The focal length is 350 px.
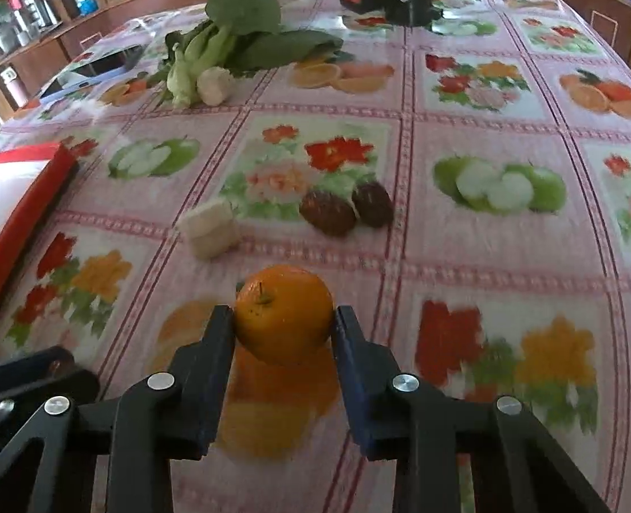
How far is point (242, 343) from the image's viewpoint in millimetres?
117

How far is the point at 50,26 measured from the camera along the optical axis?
3.330 feet

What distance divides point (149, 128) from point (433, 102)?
0.756 feet

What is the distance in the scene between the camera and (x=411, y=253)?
0.166 meters

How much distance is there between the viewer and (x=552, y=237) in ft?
0.509

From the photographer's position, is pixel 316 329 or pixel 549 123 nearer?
pixel 316 329

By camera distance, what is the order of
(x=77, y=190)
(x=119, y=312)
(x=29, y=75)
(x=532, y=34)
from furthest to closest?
(x=29, y=75), (x=532, y=34), (x=77, y=190), (x=119, y=312)

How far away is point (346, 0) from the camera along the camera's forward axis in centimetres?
35.4

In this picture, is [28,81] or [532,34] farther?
[28,81]

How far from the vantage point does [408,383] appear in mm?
80

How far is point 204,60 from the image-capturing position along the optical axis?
0.831 feet

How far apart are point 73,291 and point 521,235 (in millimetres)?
254

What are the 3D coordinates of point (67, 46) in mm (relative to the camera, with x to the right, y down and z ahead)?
(-1015, -854, 987)

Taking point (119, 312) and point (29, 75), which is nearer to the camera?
point (119, 312)

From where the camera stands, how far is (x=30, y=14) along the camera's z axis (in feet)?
3.188

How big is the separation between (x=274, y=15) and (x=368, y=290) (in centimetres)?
31.6

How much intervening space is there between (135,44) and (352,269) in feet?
1.629

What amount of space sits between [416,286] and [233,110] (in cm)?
19.3

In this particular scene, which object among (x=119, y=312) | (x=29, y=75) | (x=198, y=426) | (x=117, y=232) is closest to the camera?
(x=198, y=426)

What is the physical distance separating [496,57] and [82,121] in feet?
1.406

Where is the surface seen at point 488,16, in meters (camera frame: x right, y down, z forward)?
(0.217, -0.274, 0.309)

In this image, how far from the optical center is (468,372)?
13.0cm

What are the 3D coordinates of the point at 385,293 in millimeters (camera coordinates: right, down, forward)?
(31, 17, 156)
